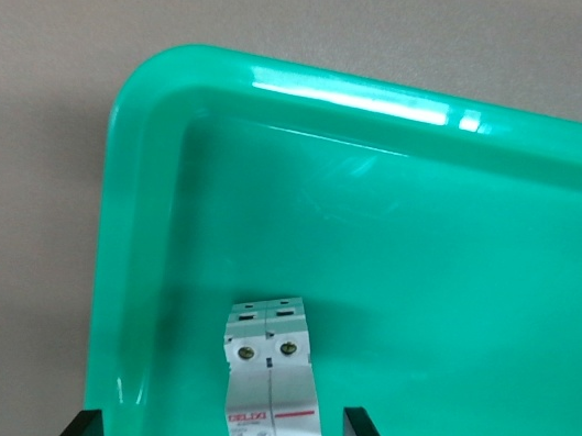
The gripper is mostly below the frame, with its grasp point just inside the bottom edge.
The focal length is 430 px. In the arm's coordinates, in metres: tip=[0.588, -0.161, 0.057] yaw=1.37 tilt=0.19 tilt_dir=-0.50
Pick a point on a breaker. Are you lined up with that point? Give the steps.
Breaker: pixel (272, 393)
Going straight down, the gripper lands at: (223, 417)
Offset right in the image ≈ 0.019 m
Offset up in the image ≈ 0.008 m
Image right, in the arm's axes = (cos(yaw), sin(yaw)) = (cos(1.37), sin(1.37)) = (0.199, 0.980)
Image up, in the arm's axes = (-sin(yaw), cos(yaw)) = (-0.980, 0.199)
Move = offset right × image right + offset up × image up = 0.019 × (0.199, 0.980) + 0.008 × (-0.980, 0.199) = (-0.004, 0.020) m
Goal = tip + move = (0.588, -0.161) + (-0.004, 0.020) = (0.584, -0.141) m
Length of the move = √((-0.004)² + 0.020²) = 0.02040 m
Lined up (within 0.02 m)? 0.02040 ≥ 0.02, so no
